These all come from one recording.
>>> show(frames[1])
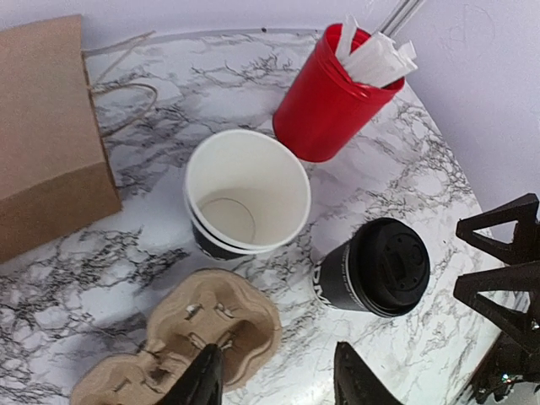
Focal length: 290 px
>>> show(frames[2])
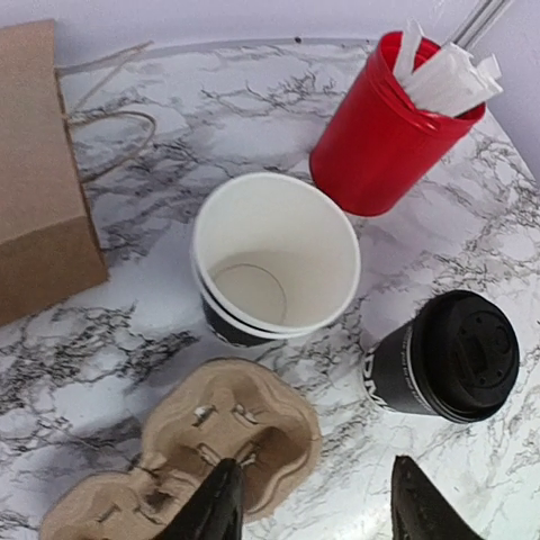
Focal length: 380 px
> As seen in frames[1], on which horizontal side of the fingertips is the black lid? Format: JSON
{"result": "right"}
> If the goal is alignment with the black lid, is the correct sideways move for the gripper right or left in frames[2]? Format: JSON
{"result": "right"}
